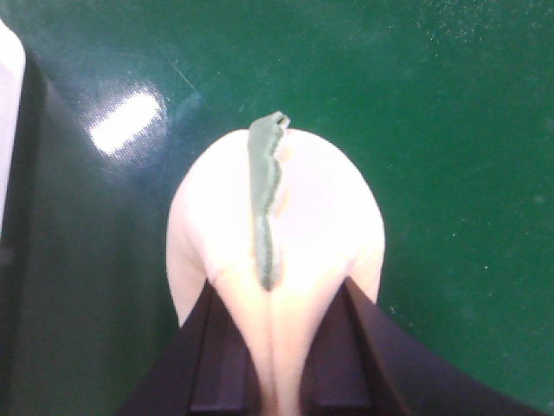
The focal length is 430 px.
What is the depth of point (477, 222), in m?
0.18
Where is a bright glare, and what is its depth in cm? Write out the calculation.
Location: (137, 112)
Edges: (97, 147), (154, 97)
Span in the image = √((154 - 97)² + (147 - 97)²) = 76 px
True span ≈ 3.4 cm
Distance = focal length × true span / span in the image = 430 × 3.4 / 76 = 19.2 cm
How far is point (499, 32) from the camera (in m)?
0.21
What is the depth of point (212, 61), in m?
0.21
